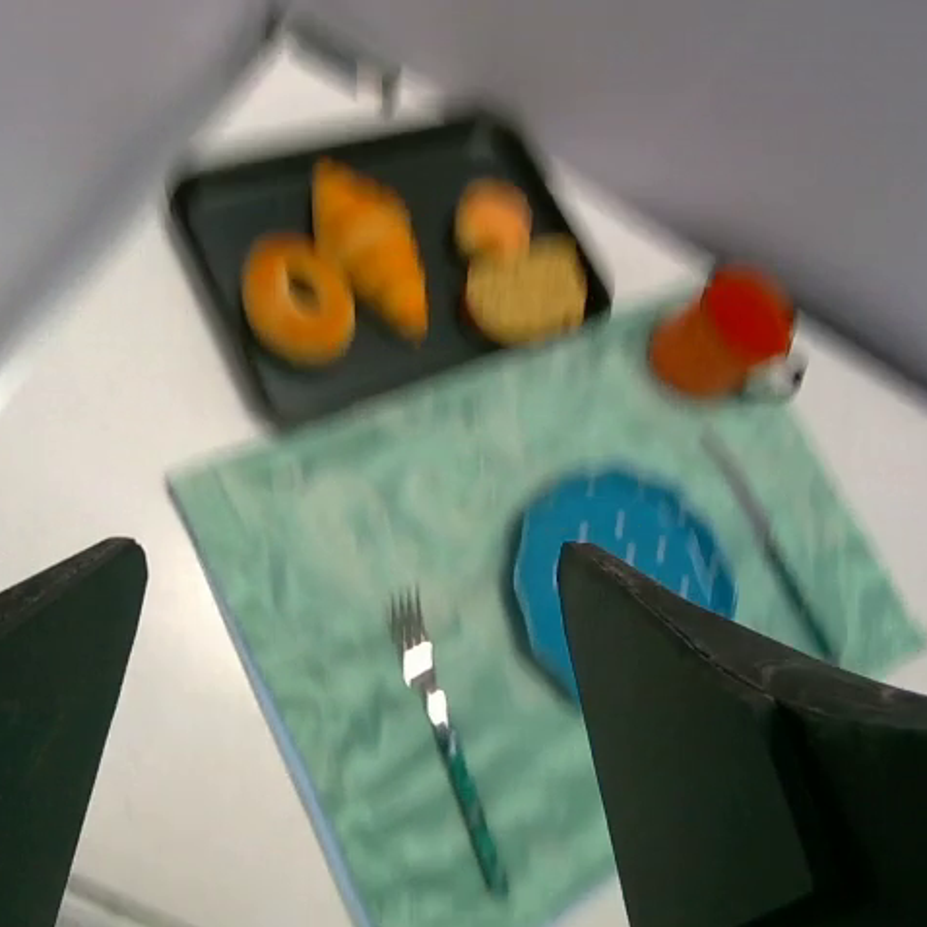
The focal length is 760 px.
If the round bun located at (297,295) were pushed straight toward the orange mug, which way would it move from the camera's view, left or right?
right

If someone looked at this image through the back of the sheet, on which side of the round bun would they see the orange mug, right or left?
left

